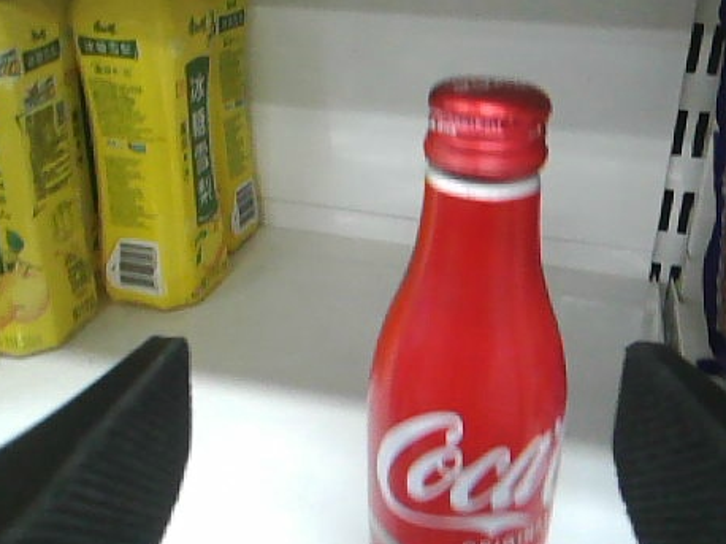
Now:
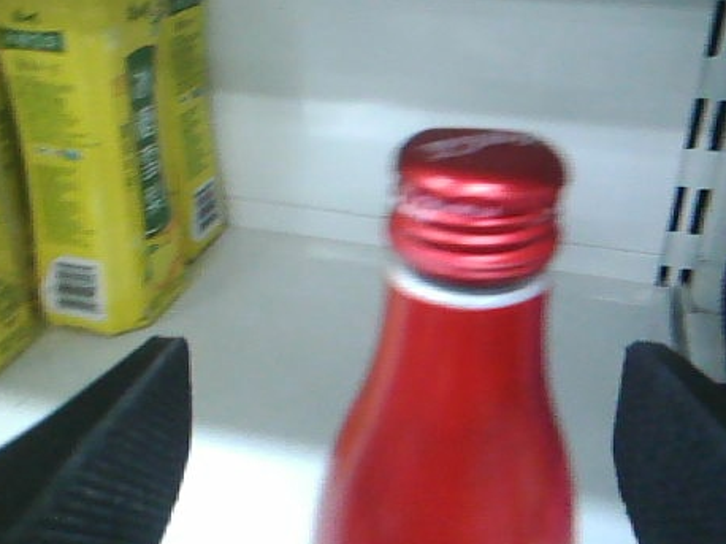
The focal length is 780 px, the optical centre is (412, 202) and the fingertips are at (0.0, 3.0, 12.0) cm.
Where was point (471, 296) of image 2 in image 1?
[485, 189]
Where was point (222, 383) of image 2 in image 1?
[263, 350]
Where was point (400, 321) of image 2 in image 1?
[433, 211]
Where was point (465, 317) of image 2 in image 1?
[481, 207]
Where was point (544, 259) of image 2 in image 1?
[539, 167]
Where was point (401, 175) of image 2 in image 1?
[435, 106]
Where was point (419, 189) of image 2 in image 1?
[447, 111]
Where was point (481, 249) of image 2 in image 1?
[493, 154]
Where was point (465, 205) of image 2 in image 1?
[481, 121]
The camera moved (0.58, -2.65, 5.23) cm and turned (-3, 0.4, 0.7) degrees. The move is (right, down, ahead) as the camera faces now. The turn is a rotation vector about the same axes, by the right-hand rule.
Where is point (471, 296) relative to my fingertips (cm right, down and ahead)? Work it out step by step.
Same point in image 1: (485, 189)
Lens distortion: small
Without the rotation = (485, 189) rotated by (3, -0.4, -0.7) degrees = (479, 147)
Parallax in y = 147 - 296 = -149 px
Pixels from centre = 147 - 202 = -55 px
Depth = (focal length * move down - pixels from centre * move ahead) / parallax = (780 * (-2.65) - (-55) * 5.23) / (-149) = (-2067 - (-287.65)) / (-149) = -1779.35 / (-149) = 11.9 cm
Right of the camera = (x - centre x) * depth / focal length = (471 - 412) * 11.9 / 780 = 0.9 cm
Down from the camera = (y - centre y) * depth / focal length = (296 - 202) * 11.9 / 780 = 1.4 cm
From the fingertips = (right, down, depth) - fingertips = (0.9, 1.4, 11.9) - (0.0, 3.0, 12.0) = (0.9, -1.6, -0.1) cm
Would closing now pinch that exact spot? maybe
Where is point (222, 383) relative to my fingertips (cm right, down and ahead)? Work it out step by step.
Same point in image 1: (263, 350)
Lens distortion: small
Without the rotation = (263, 350) rotated by (3, -0.4, -0.7) degrees = (260, 310)
Parallax in y = 310 - 383 = -73 px
Pixels from centre = 310 - 202 = 108 px
Depth = (focal length * move down - pixels from centre * move ahead) / parallax = (780 * (-2.65) - 108 * 5.23) / (-73) = (-2067 - 564.84) / (-73) = -2631.84 / (-73) = 36.1 cm
Right of the camera = (x - centre x) * depth / focal length = (222 - 412) * 36.1 / 780 = -8.8 cm
Down from the camera = (y - centre y) * depth / focal length = (383 - 202) * 36.1 / 780 = 8.4 cm
From the fingertips = (right, down, depth) - fingertips = (-8.8, 8.4, 36.1) - (0.0, 3.0, 12.0) = (-8.8, 5.4, 24.1) cm
Would closing now pinch that exact spot? no
